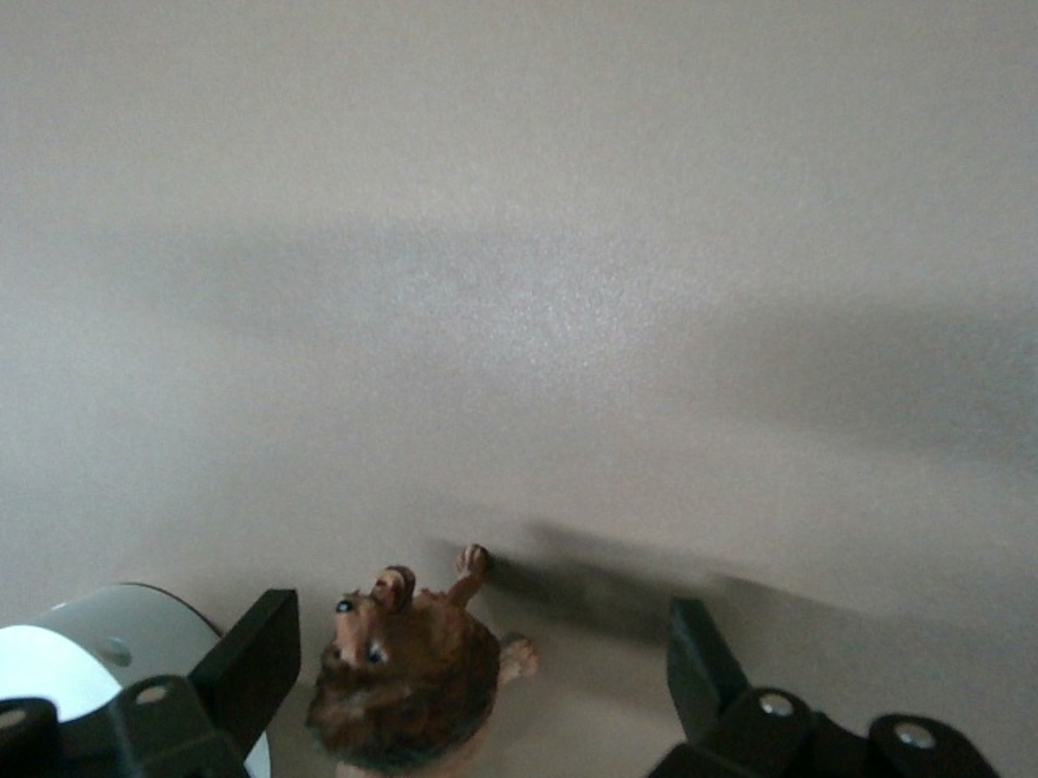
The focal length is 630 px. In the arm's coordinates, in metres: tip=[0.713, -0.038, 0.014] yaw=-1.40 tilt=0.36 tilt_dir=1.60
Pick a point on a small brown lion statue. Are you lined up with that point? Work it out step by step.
Small brown lion statue: pixel (414, 689)
Spot straight below the gripper: (484, 633)
Offset right in the picture ≈ 0.007 m (measured parallel to the ground, though from here the point appears left of the landing spot)
Offset up in the picture ≈ 0.009 m (measured parallel to the ground, though from here the point appears below the landing spot)
Picture right, in the arm's axes = (cos(yaw), sin(yaw)) = (cos(-1.40), sin(-1.40)) = (0.170, -0.985)
Picture up, in the arm's axes = (-sin(yaw), cos(yaw)) = (0.985, 0.170)
Move = offset right × picture right + offset up × picture up = 0.007 × (0.170, -0.985) + 0.009 × (0.985, 0.170) = (0.010, -0.005) m
Target = tip + move = (0.713, -0.038) + (0.010, -0.005) = (0.723, -0.043) m
Distance to move = √(0.010² + (-0.005)²) = 0.011 m
Lined up (within 0.02 m)? 0.011 < 0.02, so yes
